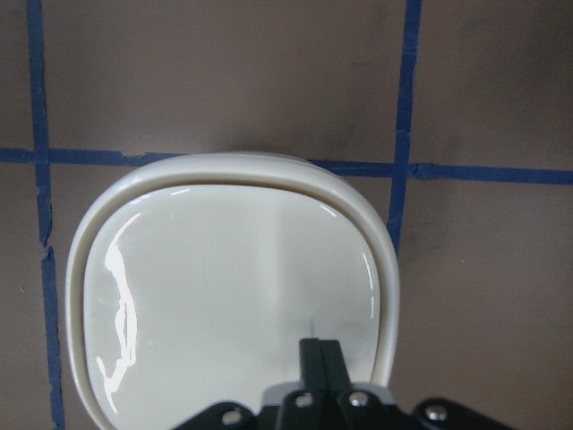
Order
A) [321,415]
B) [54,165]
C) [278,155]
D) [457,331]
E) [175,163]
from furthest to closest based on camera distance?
[457,331], [54,165], [278,155], [175,163], [321,415]

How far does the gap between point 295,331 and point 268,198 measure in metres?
0.053

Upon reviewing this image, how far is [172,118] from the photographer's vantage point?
0.273 m

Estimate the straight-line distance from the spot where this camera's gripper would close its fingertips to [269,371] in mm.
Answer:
21

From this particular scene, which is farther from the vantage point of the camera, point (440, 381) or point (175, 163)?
point (440, 381)

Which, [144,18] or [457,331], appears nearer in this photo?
[144,18]

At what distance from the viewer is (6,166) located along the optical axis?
28.0 centimetres

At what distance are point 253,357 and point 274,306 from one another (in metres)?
0.024

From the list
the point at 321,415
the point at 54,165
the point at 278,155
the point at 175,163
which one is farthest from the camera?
the point at 54,165

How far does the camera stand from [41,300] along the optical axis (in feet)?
0.986

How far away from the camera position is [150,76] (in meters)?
0.268

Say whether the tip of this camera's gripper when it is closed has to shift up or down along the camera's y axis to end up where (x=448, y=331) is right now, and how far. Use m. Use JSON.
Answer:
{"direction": "down", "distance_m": 0.028}

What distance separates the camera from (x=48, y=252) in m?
0.292

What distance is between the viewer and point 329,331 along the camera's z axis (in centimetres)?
16.1

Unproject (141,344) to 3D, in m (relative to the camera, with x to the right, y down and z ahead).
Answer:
(-0.060, 0.052, 0.163)

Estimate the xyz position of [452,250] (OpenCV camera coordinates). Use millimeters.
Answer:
(113, 27, 292)

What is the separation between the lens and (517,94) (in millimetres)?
270

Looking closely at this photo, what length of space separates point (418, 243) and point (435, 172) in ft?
0.166

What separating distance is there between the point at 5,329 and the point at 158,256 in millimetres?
232

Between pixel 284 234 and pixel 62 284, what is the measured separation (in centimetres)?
22.2

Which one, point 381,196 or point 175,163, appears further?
point 381,196

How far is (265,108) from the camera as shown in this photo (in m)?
0.272

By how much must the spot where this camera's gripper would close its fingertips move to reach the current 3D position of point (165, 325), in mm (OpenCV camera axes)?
(-60, -16, 2)

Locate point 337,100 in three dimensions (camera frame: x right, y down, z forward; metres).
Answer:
(0.030, -0.073, 0.271)

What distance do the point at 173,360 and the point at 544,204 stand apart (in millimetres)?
261

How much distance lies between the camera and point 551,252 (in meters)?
0.292

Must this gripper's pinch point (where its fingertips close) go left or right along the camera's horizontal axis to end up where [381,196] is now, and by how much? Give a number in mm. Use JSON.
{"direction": "right", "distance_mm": 51}
